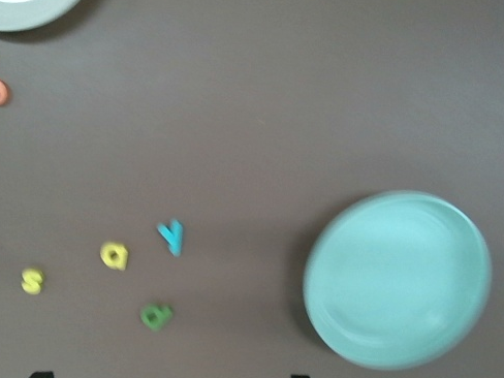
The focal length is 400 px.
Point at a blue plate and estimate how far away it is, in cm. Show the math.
Position in the image: (396, 287)
Edges: (304, 280), (490, 280)
Apparent size = 490 - 304 = 186 px
Physical size ~ 20.4 cm
Depth = focal length * physical size / apparent size = 400 * 20.4 / 186 = 43.9 cm
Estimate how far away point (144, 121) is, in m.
0.407
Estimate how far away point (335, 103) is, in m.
0.405
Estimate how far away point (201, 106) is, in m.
0.405
